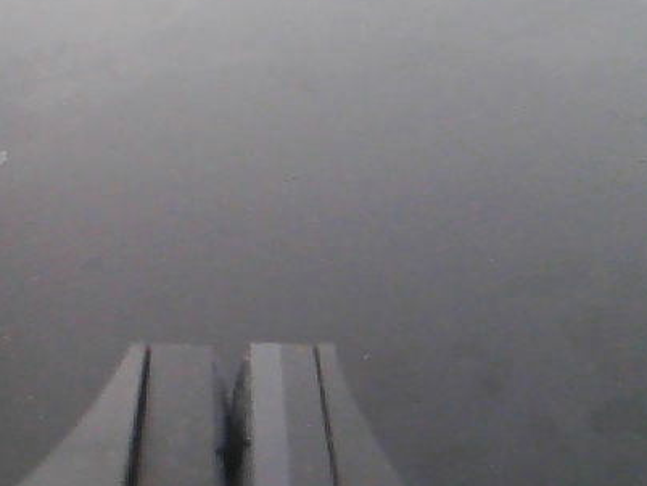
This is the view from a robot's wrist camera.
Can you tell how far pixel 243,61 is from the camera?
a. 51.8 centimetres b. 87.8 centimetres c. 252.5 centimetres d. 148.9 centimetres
a.
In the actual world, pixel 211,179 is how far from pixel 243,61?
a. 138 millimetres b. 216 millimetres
a.
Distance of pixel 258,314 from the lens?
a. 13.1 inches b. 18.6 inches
a.
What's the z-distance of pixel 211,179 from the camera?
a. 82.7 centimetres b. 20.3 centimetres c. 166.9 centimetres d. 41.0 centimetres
d.
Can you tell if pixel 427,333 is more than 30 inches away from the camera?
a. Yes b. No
b.
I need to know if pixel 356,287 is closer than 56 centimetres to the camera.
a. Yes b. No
a.
